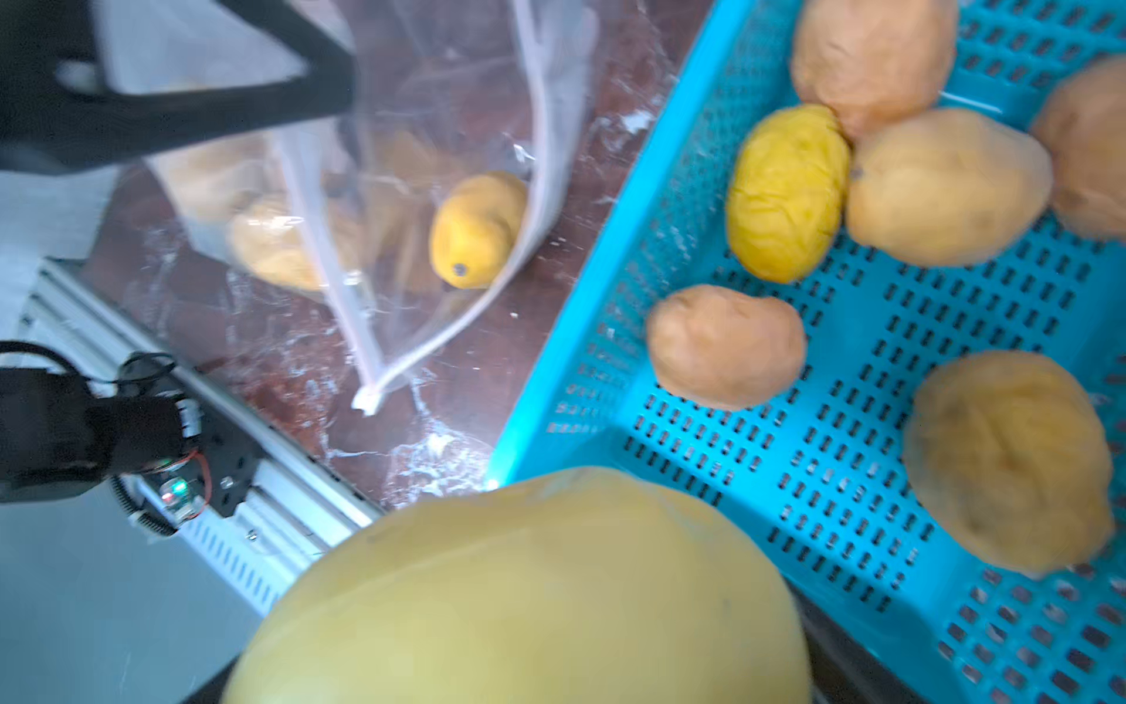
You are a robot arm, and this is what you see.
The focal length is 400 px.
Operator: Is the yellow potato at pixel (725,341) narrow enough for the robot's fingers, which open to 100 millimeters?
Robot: Yes
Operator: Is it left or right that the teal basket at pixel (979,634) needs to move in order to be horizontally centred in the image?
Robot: Left
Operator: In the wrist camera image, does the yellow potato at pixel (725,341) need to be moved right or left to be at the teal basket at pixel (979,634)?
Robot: Right
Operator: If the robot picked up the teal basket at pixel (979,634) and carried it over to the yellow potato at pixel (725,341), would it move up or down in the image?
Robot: Up
